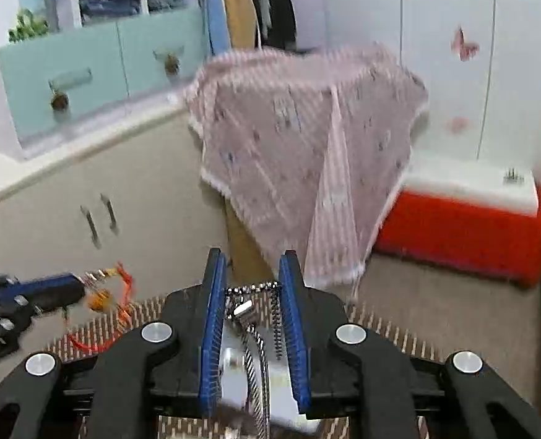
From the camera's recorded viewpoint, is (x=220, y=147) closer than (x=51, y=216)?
No

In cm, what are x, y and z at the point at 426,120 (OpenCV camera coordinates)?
(68.1, -41.1, 152.3)

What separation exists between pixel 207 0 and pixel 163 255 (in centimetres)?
87.1

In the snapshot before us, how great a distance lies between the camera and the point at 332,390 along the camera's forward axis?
2.74 inches

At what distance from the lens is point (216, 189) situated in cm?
126.9

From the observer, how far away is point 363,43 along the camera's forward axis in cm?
147.8

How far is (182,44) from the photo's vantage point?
113.0 centimetres

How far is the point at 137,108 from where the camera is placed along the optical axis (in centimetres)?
106.3

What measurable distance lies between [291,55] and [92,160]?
852 millimetres

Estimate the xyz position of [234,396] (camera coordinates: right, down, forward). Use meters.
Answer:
(-0.029, 0.156, 0.309)

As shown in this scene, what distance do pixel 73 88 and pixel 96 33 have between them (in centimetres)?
16.4

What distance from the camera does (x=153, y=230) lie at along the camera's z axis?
3.705 feet

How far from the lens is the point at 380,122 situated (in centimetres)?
122.7

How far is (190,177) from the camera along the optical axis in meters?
1.21

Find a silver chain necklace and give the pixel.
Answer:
(261, 376)

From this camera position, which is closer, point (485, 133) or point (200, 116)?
point (200, 116)

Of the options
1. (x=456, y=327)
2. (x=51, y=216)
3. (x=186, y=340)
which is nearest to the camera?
(x=186, y=340)

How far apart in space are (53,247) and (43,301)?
0.73 meters
